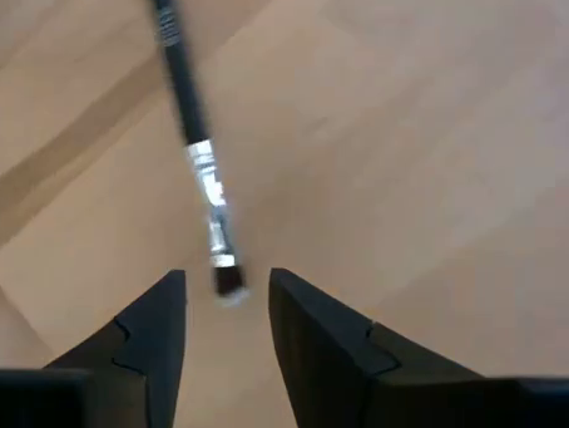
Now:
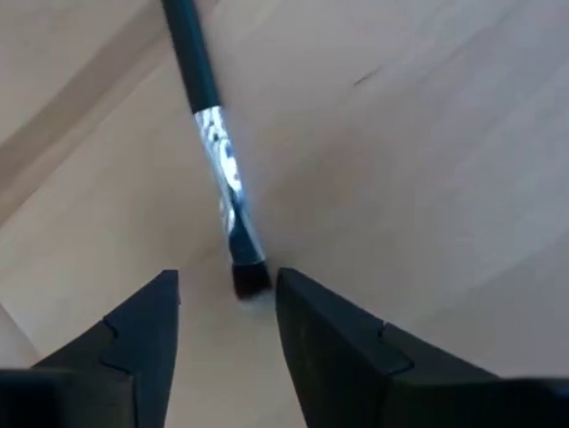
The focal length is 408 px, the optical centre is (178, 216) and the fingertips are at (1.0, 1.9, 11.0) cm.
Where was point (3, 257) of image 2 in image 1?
[16, 260]
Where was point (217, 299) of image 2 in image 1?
[201, 296]
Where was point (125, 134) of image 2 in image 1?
[126, 161]
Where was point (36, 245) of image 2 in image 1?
[47, 250]
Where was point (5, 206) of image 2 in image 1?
[19, 216]
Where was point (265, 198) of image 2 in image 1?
[241, 214]
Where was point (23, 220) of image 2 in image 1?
[35, 228]
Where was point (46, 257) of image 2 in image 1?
[55, 261]
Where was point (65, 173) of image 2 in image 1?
[74, 191]
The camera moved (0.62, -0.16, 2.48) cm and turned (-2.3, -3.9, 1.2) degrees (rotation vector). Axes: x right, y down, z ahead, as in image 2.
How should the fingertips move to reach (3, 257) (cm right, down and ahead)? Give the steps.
In image 1: (16, 260)
Lens distortion: small
Corrected for the turn = (16, 260) rotated by (2.3, 3.9, -1.2) degrees = (49, 246)
Disparity in x = 49 - 3 = 46 px
Pixels from centre = 49 - 178 = -129 px
Depth = (focal length * move right - pixels from centre * move ahead) / disparity = (408 * 0.62 - (-129) * 2.48) / 46 = (252.96 - (-319.92)) / 46 = 572.88 / 46 = 12.5 cm
Right of the camera = (x - centre x) * depth / focal length = (3 - 178) * 12.5 / 408 = -5.4 cm
Down from the camera = (y - centre y) * depth / focal length = (257 - 216) * 12.5 / 408 = 1.3 cm
From the fingertips = (right, down, depth) - fingertips = (-5.4, 1.3, 12.5) - (1.0, 1.9, 11.0) = (-6.4, -0.6, 1.5) cm
Is that point where the fingertips would close? no
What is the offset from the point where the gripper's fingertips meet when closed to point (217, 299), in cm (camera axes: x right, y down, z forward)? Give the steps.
In image 1: (201, 296)
Lens distortion: small
Corrected for the turn = (201, 296) rotated by (2.3, 3.9, -1.2) degrees = (230, 279)
Disparity in y = 279 - 299 = -20 px
Pixels from centre = 279 - 216 = 63 px
Depth = (focal length * move down - pixels from centre * move ahead) / disparity = (408 * (-0.16) - 63 * 2.48) / (-20) = (-65.28 - 156.24) / (-20) = -221.52 / (-20) = 11.1 cm
Right of the camera = (x - centre x) * depth / focal length = (217 - 178) * 11.1 / 408 = 1.1 cm
Down from the camera = (y - centre y) * depth / focal length = (299 - 216) * 11.1 / 408 = 2.3 cm
From the fingertips = (right, down, depth) - fingertips = (1.1, 2.3, 11.1) - (1.0, 1.9, 11.0) = (0.1, 0.4, 0.1) cm
Is that point where the fingertips would close? yes
